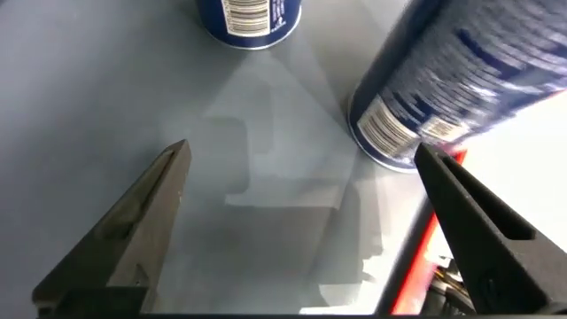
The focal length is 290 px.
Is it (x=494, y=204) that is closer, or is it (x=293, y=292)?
(x=494, y=204)

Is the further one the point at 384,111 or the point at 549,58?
the point at 384,111

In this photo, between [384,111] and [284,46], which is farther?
[284,46]

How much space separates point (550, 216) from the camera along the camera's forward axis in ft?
0.563

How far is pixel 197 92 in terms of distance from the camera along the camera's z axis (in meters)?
0.186

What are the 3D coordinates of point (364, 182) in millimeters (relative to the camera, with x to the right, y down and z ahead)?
(47, 10, 171)

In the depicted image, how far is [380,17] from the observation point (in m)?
0.203

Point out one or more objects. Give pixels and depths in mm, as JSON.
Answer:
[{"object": "back can", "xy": [249, 18], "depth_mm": 159}]

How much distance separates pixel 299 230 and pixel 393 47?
0.102 meters

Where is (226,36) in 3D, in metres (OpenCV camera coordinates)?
(-0.036, -0.080, 0.179)

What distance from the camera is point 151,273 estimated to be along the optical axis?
8.7 cm

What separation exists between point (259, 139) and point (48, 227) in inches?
5.06

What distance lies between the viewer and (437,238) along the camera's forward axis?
0.535 feet

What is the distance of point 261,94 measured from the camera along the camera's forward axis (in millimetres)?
186

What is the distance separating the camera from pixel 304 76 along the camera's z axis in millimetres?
189

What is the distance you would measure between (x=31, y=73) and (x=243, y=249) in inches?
7.07

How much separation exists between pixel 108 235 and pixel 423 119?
117mm

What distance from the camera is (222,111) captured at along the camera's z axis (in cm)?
18.3
